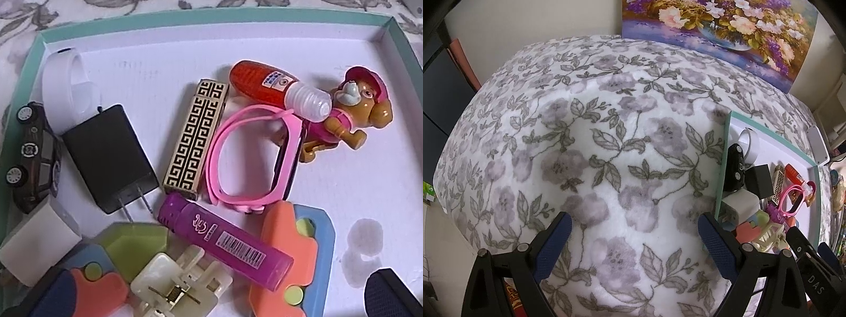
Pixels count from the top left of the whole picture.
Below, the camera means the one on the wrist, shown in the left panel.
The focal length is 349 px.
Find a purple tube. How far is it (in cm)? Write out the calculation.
Pixel: (226, 242)
Endpoints: (213, 257), (232, 224)
Size in pixels = sqrt((232 - 213)**2 + (257 - 224)**2) = 38 px
True size ~ 2.0 cm
Distance = focal length * true size / size in pixels = 349 * 2.0 / 38 = 18.4 cm
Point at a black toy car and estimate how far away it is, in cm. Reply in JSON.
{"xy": [34, 154], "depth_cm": 19.0}
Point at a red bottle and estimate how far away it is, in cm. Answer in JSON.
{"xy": [277, 86], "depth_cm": 20.0}
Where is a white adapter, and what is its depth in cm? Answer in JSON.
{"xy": [40, 242], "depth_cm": 15.9}
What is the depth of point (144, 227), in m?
0.191
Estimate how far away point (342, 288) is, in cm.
18.7
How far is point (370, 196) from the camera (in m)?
0.210
